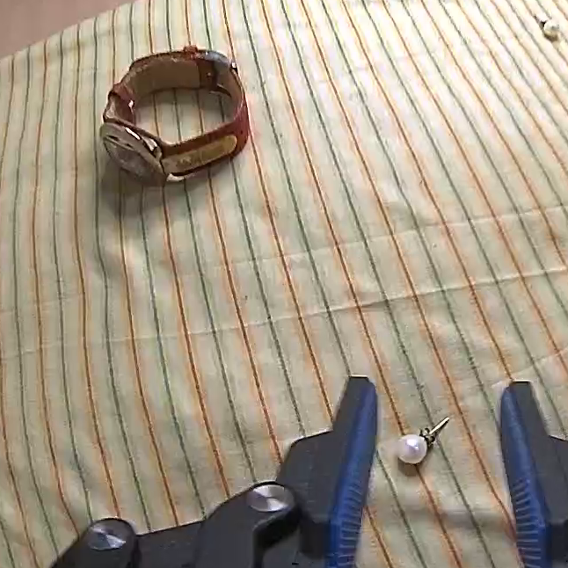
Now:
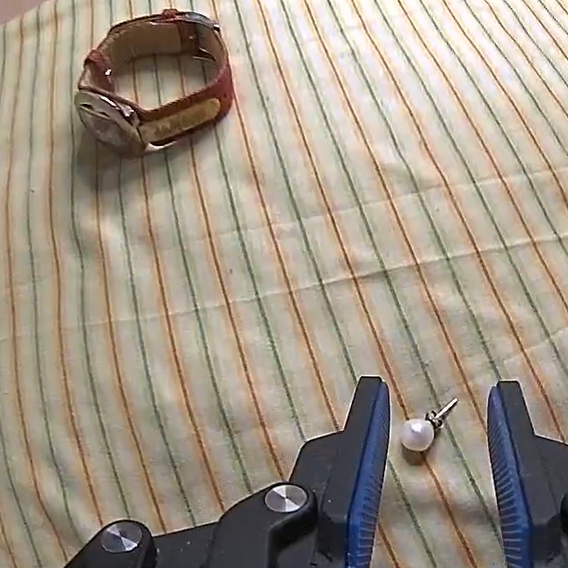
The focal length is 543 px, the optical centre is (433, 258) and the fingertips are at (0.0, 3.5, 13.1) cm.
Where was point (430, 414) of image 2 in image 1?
[423, 431]
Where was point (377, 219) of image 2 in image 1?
[380, 253]
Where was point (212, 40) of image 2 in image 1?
[229, 78]
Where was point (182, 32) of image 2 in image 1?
[201, 69]
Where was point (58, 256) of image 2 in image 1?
[83, 275]
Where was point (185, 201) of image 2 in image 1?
[203, 230]
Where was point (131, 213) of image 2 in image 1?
[152, 238]
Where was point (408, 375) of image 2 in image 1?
[404, 394]
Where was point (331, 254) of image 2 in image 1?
[337, 284]
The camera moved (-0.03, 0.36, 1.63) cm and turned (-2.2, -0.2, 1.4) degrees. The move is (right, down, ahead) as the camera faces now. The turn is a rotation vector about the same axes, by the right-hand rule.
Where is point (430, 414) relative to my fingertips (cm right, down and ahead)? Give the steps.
Same point in image 1: (423, 431)
Lens distortion: small
With the camera's turn undone = (423, 431) rotated by (2.2, 0.2, -1.4) degrees = (429, 408)
Parallax in y = 408 - 414 = -6 px, too small to triangulate
Depth ≈ 14.0 cm
Right of the camera = (x - centre x) · depth / focal length = (430 - 433) · 14.0 / 543 = -0.1 cm
Down from the camera = (y - centre y) · depth / focal length = (414 - 258) · 14.0 / 543 = 4.0 cm
Offset = (right, down, depth) - fingertips = (-0.1, 4.0, 14.0) - (0.0, 3.5, 13.1) = (-0.1, 0.5, 0.9) cm
If I closed now, would that point be between the fingertips? maybe
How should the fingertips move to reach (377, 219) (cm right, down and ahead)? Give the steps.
Same point in image 1: (380, 253)
Lens distortion: small
With the camera's turn undone = (380, 253) rotated by (2.2, 0.2, -1.4) degrees = (381, 233)
Parallax in y = 233 - 219 = 14 px
Pixels from centre = 233 - 258 = -25 px
Depth = (focal length · move down - pixels from centre · move ahead) / parallax = (543 · 0.36 - (-25) · 1.63) / 14 = (195.48 - (-40.75)) / 14 = 236.23 / 14 = 16.9 cm
Right of the camera = (x - centre x) · depth / focal length = (377 - 433) · 16.9 / 543 = -1.7 cm
Down from the camera = (y - centre y) · depth / focal length = (219 - 258) · 16.9 / 543 = -1.2 cm
Offset = (right, down, depth) - fingertips = (-1.7, -1.2, 16.9) - (0.0, 3.5, 13.1) = (-1.7, -4.7, 3.8) cm
If I closed now, would that point be between the fingertips? no
